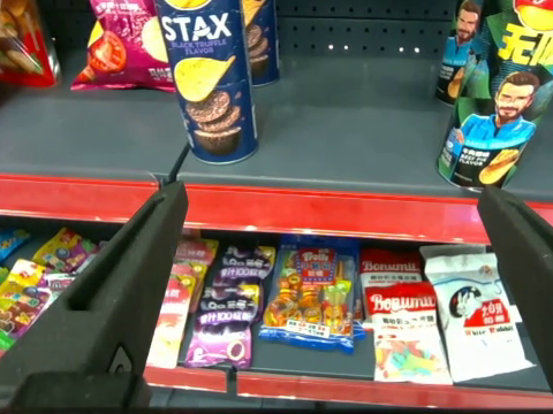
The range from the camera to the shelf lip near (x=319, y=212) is 32.7 centimeters.
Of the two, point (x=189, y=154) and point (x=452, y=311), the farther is point (x=452, y=311).
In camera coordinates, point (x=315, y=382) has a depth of 60.6 centimeters.
